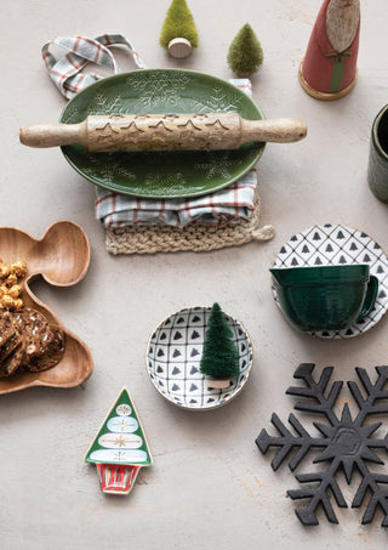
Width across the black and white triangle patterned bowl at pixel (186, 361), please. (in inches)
5 inches
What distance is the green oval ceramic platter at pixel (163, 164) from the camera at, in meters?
1.83 meters
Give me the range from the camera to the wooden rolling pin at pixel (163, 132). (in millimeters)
1780 millimeters
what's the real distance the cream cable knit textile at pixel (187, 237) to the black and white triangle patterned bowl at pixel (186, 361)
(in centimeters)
17 centimeters
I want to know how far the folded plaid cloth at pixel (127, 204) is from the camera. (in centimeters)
180 centimeters
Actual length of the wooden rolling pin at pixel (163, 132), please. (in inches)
15 inches
